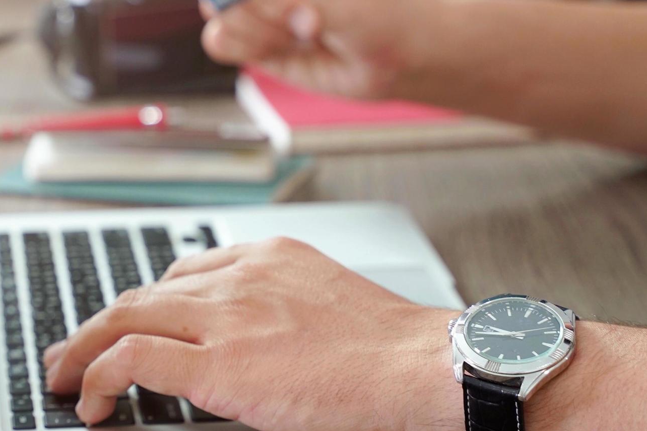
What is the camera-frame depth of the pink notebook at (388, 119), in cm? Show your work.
Edge pixels: (237, 79), (535, 140)
Actual span across the view ≈ 26.9 cm
Apparent span = √((535 − 237)² + (140 − 79)²) = 304 px
Focal length ≈ 1180 px
Distance from the camera = focal length × actual span / apparent span = 1180 × 26.9 / 304 = 104.4 cm
